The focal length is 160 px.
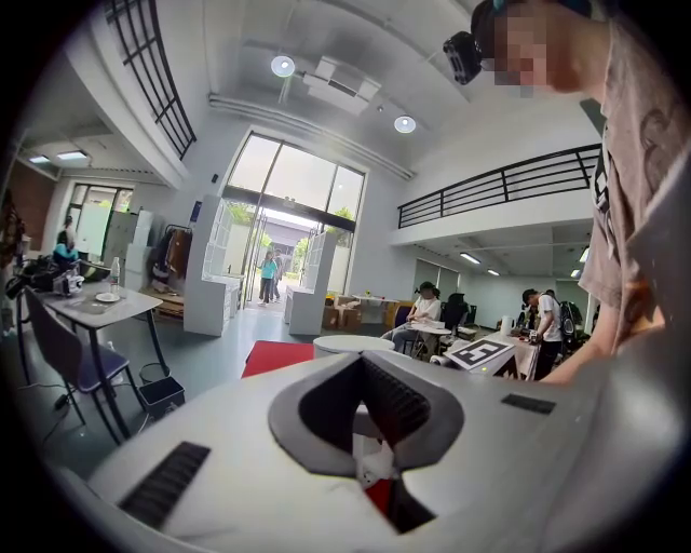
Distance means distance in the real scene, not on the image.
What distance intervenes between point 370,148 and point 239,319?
17.631ft

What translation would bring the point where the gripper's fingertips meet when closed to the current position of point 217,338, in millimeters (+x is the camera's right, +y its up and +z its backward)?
(-1838, -823, -1646)

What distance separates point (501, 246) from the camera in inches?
125.09

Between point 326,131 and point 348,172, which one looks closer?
point 326,131

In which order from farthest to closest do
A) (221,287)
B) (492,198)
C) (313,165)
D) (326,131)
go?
(313,165) → (326,131) → (492,198) → (221,287)

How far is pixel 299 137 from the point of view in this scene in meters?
3.31

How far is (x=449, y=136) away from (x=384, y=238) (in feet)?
11.45

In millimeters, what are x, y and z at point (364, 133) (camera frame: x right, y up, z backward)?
(344, 4105, -3873)

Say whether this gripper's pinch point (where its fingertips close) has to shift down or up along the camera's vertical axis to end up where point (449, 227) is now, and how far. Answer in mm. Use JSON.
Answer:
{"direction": "up", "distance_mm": 1077}

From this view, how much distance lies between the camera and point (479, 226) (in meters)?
2.60

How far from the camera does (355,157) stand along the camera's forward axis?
4061 mm

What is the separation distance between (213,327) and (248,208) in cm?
277.4

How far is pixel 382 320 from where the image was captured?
4.57 meters

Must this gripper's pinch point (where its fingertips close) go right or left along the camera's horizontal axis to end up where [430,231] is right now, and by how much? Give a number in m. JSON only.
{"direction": "right", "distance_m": 1.857}

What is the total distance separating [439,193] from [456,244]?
1.43 meters

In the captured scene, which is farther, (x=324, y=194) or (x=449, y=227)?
(x=324, y=194)

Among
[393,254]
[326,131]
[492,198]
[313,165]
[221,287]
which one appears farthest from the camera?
[393,254]

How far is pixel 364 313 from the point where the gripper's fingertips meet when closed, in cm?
427.5

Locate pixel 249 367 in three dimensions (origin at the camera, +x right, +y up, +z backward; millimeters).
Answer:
(-323, -295, -422)

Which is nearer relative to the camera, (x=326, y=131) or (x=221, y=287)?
(x=221, y=287)

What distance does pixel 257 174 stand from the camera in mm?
3281

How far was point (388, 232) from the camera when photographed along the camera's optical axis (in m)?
4.70

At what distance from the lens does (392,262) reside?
483.5 centimetres

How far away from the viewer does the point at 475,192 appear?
9.241ft

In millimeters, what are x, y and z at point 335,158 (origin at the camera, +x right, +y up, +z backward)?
(-485, 3256, -3999)

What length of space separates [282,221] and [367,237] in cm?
227.3

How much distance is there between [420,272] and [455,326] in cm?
362.4
